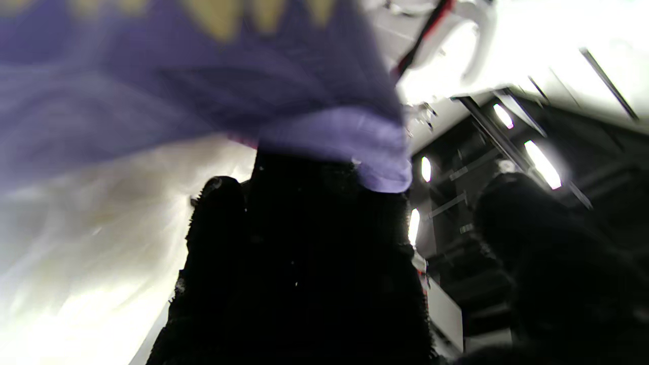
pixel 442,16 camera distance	23 centimeters.
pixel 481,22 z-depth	24 centimeters.
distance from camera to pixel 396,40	25 centimeters.
